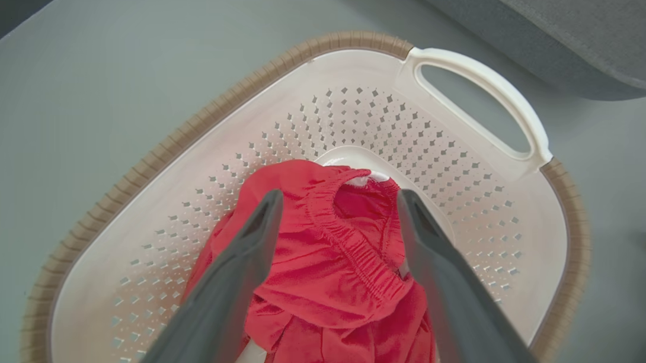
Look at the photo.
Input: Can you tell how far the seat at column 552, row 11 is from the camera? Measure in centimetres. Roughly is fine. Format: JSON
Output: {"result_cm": 23}
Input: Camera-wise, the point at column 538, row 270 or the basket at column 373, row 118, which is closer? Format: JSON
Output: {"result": "point at column 538, row 270"}
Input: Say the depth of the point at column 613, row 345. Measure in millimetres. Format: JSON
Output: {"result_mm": 272}
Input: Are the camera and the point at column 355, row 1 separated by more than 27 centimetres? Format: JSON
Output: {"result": true}
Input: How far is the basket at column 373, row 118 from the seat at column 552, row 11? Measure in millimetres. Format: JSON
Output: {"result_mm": 182}
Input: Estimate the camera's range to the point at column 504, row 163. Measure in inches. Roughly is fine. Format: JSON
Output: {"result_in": 8}
